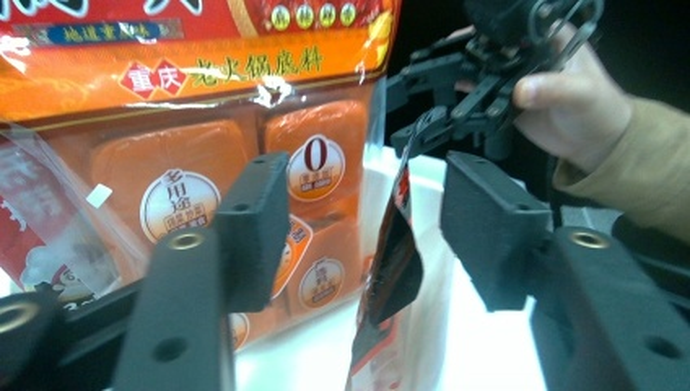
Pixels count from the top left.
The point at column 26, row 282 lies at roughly 166 millimeters from the camera.
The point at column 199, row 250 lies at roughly 73 millimeters from the camera.
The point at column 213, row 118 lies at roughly 149 millimeters from the camera.
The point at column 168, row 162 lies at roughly 145 millimeters from the camera.
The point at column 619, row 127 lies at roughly 267 millimeters from the camera.
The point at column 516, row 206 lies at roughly 79 millimeters from the camera.
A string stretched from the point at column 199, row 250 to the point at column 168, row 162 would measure 87 millimeters.
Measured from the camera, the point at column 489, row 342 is 254 millimeters away.
